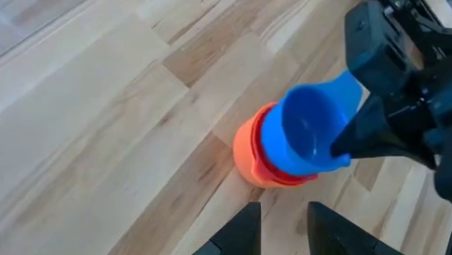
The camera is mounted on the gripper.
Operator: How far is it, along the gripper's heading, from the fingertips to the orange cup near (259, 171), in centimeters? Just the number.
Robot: 16.4
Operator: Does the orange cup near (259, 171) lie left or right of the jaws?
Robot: left
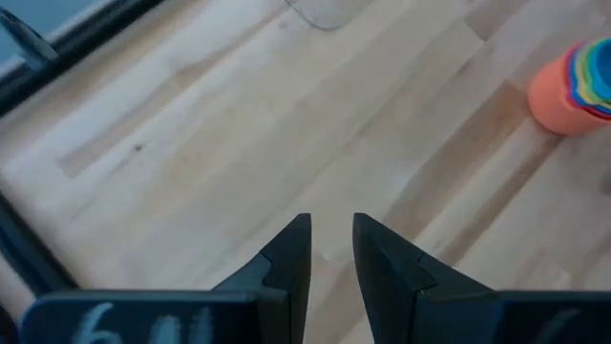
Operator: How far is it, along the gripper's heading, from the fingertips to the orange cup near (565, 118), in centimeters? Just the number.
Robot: 20.1
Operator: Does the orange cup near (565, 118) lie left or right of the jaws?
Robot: right
